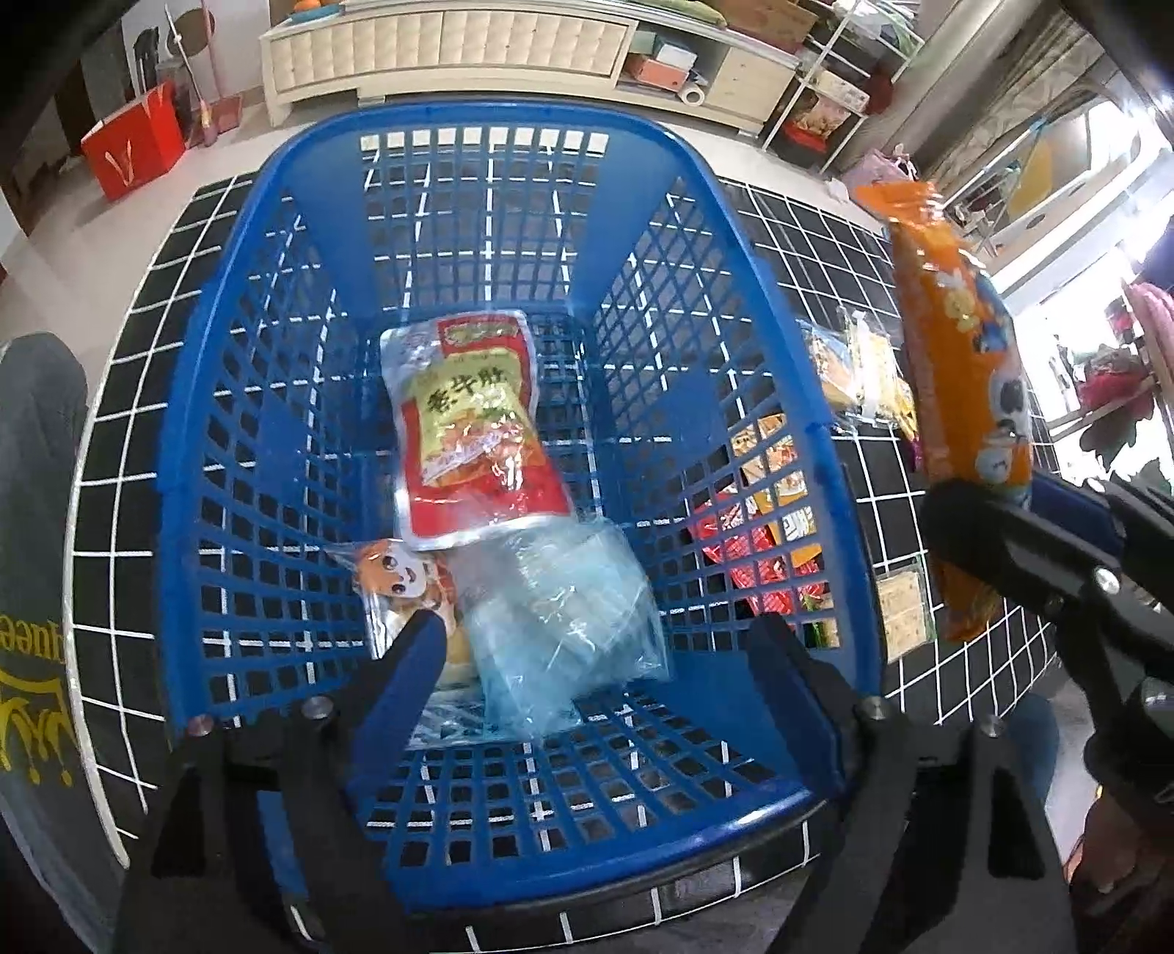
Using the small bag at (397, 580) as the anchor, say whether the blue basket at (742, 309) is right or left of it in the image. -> Right
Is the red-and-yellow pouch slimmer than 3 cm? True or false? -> False
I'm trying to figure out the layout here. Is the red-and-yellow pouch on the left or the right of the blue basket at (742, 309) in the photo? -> Left
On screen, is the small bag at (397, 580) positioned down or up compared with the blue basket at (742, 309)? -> Down
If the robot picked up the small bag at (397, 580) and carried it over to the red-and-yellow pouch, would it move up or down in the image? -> Up
